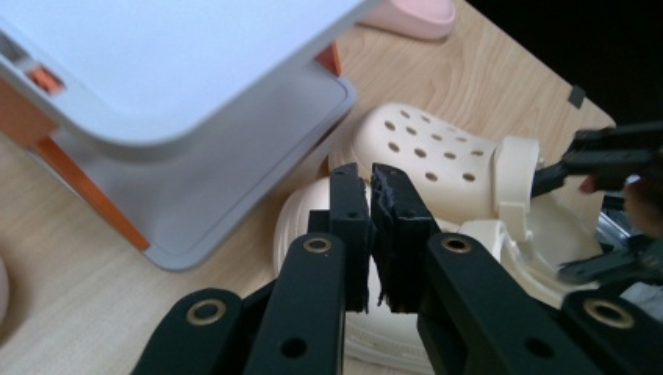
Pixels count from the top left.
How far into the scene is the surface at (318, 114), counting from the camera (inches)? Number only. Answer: 12.6
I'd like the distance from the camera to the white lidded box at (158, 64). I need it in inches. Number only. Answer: 4.1
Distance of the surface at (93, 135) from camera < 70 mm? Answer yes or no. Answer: No.
